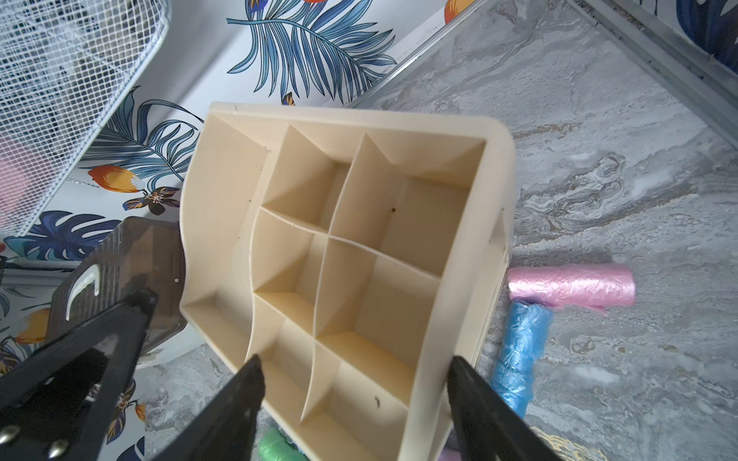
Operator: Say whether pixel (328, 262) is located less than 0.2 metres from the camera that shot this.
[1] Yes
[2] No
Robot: 1
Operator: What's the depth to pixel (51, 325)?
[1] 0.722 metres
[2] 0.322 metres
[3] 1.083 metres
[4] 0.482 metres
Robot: 4
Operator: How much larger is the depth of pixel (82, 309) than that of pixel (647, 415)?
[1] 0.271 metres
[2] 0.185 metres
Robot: 2
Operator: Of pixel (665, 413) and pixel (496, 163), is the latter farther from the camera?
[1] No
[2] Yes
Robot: 1
